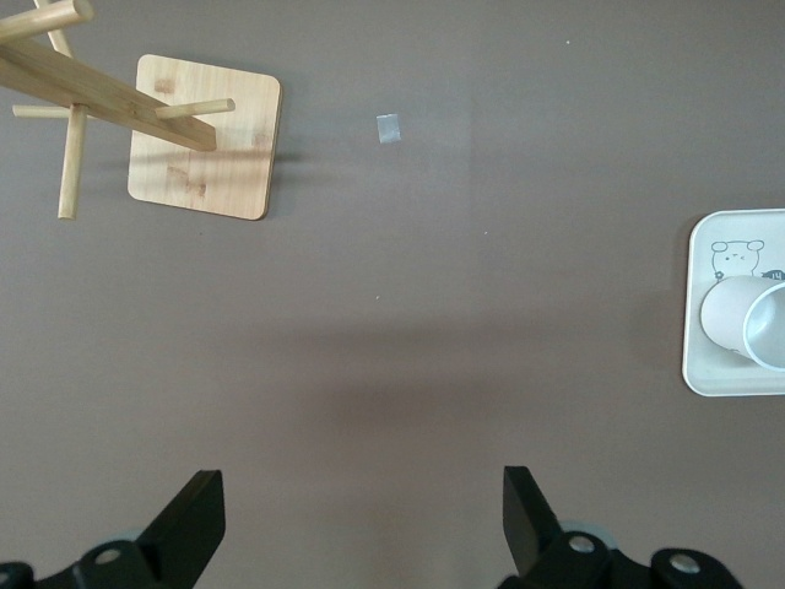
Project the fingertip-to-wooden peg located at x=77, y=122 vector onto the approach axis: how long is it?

172 millimetres

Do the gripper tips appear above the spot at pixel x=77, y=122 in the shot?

no

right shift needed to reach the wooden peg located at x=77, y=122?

no

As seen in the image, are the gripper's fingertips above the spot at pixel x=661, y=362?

no

